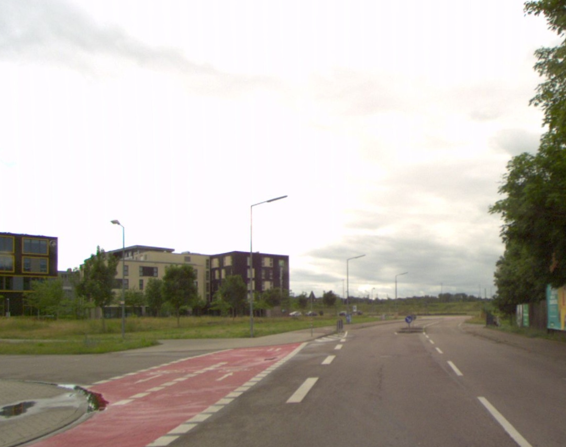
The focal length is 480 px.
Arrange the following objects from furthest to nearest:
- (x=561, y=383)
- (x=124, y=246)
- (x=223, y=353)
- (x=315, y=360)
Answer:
(x=124, y=246) > (x=223, y=353) > (x=315, y=360) > (x=561, y=383)

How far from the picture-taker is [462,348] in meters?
19.8

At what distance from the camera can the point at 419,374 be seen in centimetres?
1142

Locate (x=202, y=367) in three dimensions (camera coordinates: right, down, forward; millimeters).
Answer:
(-2462, 4656, 15672)

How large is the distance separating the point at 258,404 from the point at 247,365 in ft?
22.7

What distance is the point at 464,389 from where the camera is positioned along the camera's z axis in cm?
882

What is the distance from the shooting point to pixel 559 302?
67.5 feet

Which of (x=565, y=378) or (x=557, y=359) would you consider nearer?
(x=565, y=378)

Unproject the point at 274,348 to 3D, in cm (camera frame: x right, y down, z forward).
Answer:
(-30, 596, 2266)

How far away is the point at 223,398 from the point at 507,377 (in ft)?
21.7

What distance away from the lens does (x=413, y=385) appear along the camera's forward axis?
975 cm

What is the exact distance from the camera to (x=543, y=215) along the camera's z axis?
556 inches

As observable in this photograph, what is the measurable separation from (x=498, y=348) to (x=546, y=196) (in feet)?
31.8

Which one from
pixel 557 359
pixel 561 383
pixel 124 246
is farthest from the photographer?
pixel 124 246

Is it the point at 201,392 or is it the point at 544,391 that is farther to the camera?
the point at 201,392

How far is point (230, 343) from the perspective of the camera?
26559mm

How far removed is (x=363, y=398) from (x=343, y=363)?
6.15 m

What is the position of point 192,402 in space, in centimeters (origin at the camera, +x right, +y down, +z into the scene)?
(-172, 357, 962)

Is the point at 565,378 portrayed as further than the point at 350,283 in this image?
No

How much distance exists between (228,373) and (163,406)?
4438 millimetres

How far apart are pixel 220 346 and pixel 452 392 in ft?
58.3

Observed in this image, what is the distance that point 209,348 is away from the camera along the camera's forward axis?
79.8 feet

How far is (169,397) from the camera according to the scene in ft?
34.2
